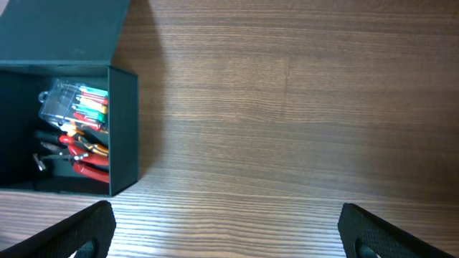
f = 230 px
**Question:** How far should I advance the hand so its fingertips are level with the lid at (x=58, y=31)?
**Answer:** 284 millimetres from the fingertips.

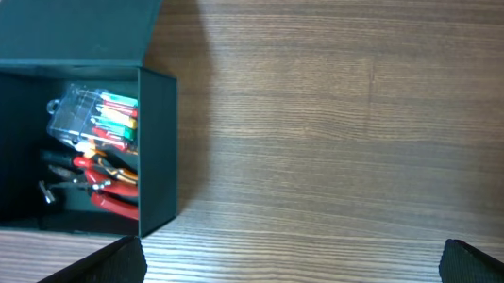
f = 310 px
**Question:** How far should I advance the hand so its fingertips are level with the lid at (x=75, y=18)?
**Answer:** 289 millimetres from the fingertips.

